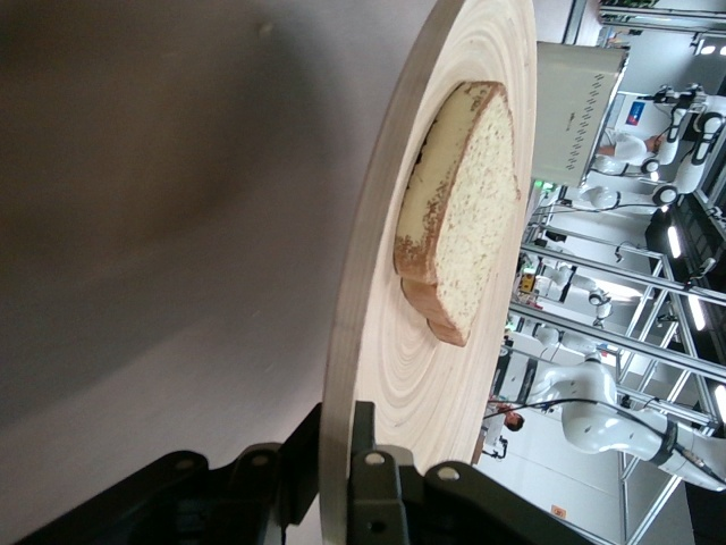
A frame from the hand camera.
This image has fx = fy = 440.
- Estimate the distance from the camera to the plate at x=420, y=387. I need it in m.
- Close to 0.224 m.
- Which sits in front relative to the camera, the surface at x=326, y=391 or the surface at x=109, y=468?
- It looks like the surface at x=326, y=391 is nearer.
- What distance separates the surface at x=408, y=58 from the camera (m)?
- I'd estimate 0.120 m.
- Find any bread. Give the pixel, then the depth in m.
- x=471, y=217, 0.173 m
